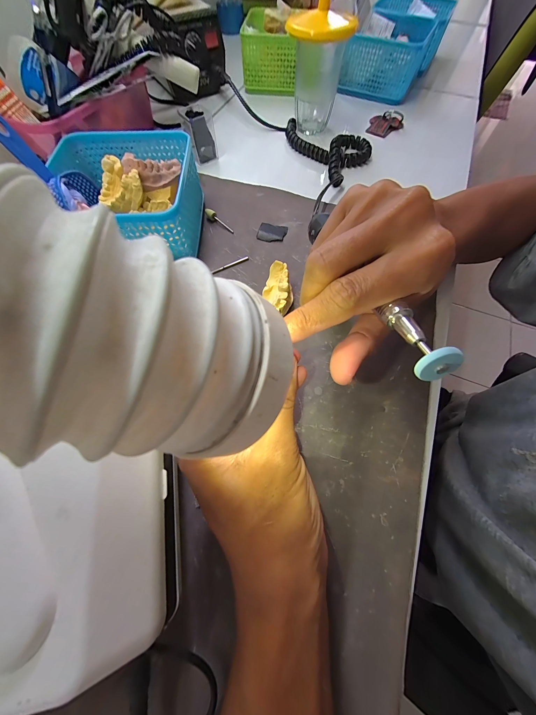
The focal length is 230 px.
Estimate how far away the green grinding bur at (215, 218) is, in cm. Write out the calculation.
Edge pixels: (206, 208), (231, 233)
Real size ~ 4.2 cm
Apparent size = sqrt((231 - 206)**2 + (233 - 208)**2) = 35 px
Distance = focal length * real size / apparent size = 230 * 4.2 / 35 = 27.6 cm
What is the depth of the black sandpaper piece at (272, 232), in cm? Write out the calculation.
Edge pixels: (257, 230), (286, 235)
Real size ~ 3.3 cm
Apparent size = sqrt((286 - 257)**2 + (235 - 230)**2) = 29 px
Distance = focal length * real size / apparent size = 230 * 3.3 / 29 = 26.2 cm
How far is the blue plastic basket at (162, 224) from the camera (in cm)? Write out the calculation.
Edge pixels: (47, 167), (196, 167)
Real size ~ 15.6 cm
Apparent size = 196 - 47 = 149 px
Distance = focal length * real size / apparent size = 230 * 15.6 / 149 = 24.1 cm
